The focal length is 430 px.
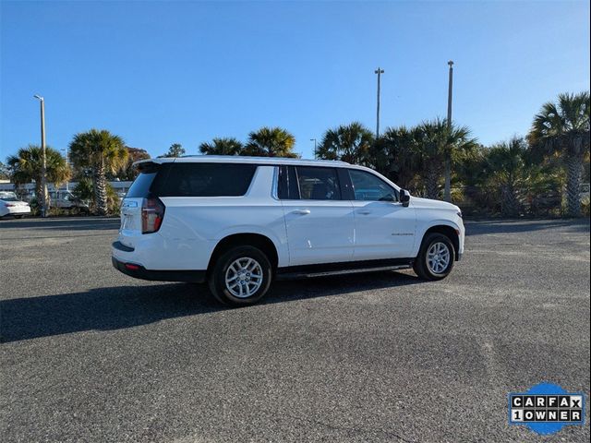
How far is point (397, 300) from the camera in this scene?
5742 millimetres

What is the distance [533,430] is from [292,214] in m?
3.84

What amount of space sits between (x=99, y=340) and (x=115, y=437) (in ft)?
6.15

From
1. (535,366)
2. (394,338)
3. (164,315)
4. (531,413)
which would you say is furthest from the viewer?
(164,315)

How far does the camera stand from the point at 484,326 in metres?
4.56

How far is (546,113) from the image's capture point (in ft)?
65.3

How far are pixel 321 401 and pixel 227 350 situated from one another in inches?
49.9

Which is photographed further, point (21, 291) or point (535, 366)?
point (21, 291)

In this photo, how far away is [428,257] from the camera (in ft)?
22.7

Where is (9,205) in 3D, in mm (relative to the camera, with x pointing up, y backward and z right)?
(959, -25547, -16960)

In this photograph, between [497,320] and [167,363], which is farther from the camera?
[497,320]

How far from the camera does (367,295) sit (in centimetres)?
604

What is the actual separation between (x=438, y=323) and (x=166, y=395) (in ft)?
9.65

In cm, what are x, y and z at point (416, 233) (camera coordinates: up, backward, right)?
(-20, -674, 189)

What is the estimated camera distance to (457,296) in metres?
5.90

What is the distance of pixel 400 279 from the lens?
23.6 feet

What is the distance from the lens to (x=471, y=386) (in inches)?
127

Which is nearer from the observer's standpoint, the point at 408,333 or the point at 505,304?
the point at 408,333

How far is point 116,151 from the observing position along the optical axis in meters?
27.6

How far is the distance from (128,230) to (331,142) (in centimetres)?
2100

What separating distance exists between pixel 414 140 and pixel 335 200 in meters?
17.9

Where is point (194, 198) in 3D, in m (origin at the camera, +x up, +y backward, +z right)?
(0.27, -5.23, -1.23)

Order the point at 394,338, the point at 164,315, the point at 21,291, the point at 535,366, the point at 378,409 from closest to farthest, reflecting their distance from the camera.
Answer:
1. the point at 378,409
2. the point at 535,366
3. the point at 394,338
4. the point at 164,315
5. the point at 21,291
